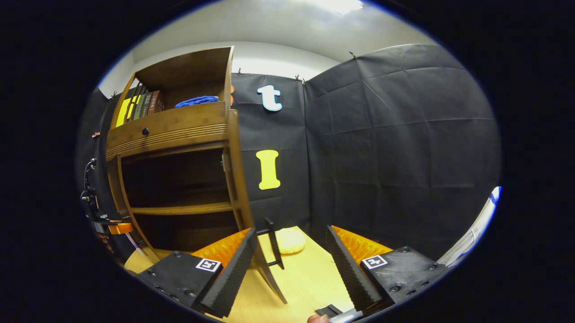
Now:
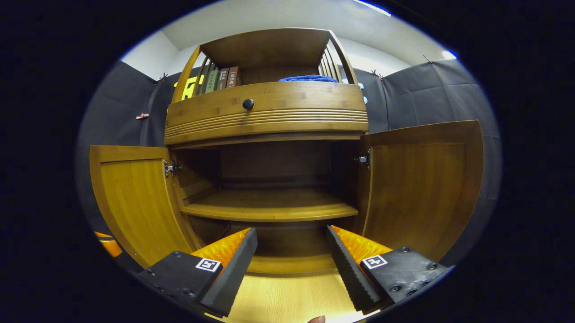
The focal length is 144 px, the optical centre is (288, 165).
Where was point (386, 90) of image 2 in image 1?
[306, 94]
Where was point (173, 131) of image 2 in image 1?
[110, 151]
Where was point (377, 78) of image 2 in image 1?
[299, 83]
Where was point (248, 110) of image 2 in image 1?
[145, 135]
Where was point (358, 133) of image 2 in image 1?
[219, 142]
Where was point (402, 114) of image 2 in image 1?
[319, 115]
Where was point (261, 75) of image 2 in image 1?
[179, 94]
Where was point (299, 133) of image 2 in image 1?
[174, 149]
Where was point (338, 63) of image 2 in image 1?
[260, 73]
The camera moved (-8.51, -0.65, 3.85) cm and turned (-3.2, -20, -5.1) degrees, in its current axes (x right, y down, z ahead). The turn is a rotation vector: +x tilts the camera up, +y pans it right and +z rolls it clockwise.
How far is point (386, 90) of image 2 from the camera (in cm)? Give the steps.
In image 1: (306, 94)
Lens distortion: too large to triangulate
Estimated depth ≈ 31.2 cm
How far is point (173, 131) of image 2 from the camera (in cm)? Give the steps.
In image 1: (110, 151)
Lens distortion: too large to triangulate
Estimated depth ≈ 11.5 cm
